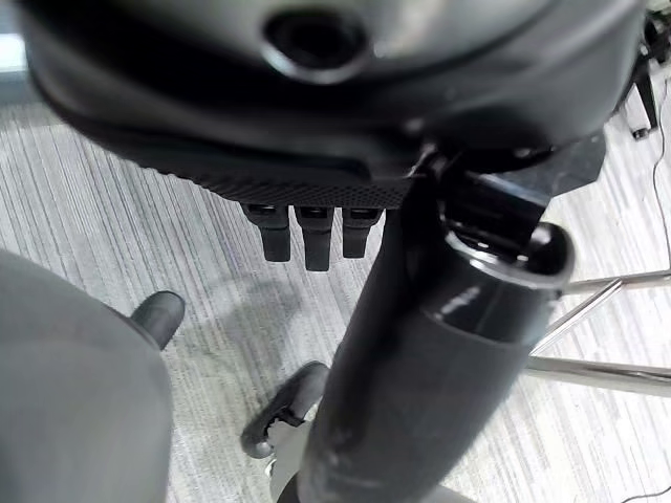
What's the camera depth reading for the point at (440, 378) in millimetres?
Answer:
67 mm.
Distance of the point at (42, 238) from the lens in millimetres?
Answer:
499 mm.
which one closer to camera, the point at (169, 272) or the point at (383, 292)?
Answer:
The point at (383, 292).
Check whether the distance from the camera to the point at (468, 419) is below 90 mm.
Answer:
Yes.
Depth check: which is nearer the camera, the point at (138, 284) or the point at (571, 258)?
Answer:
The point at (571, 258).
How far is the point at (468, 419) to the point at (440, 378) in millimetres?
Answer:
12 mm.
Q: distance between the point at (169, 272) and the point at (138, 284) in millimetres?
Answer:
49 mm.
